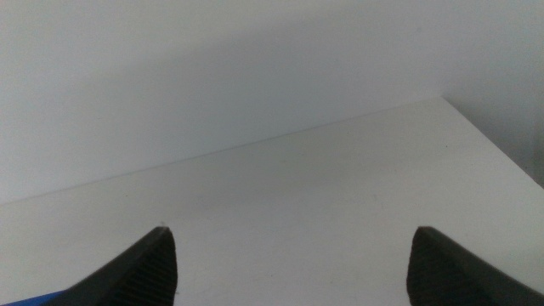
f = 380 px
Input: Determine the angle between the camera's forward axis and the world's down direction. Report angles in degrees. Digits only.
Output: 65
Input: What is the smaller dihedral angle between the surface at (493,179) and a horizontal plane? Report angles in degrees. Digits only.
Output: 0
